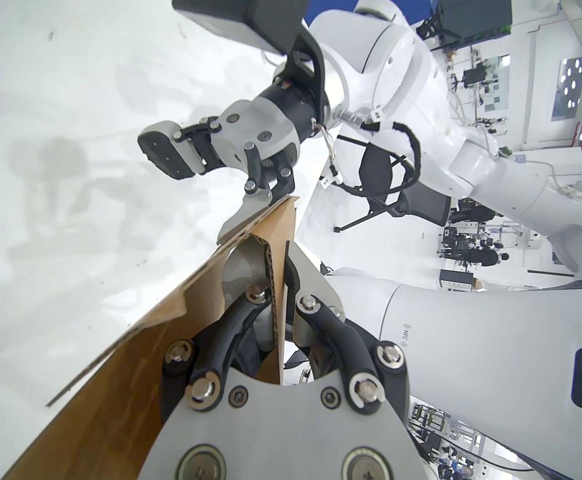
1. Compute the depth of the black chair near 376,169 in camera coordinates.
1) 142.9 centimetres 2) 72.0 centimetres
1) 142.9 centimetres
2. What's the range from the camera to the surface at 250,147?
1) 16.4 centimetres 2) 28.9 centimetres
1) 16.4 centimetres
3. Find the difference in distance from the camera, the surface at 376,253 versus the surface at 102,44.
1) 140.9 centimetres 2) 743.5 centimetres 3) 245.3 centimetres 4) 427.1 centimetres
3) 245.3 centimetres
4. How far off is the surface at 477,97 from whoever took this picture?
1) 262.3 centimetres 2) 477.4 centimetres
2) 477.4 centimetres
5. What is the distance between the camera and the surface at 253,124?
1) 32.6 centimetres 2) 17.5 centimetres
2) 17.5 centimetres
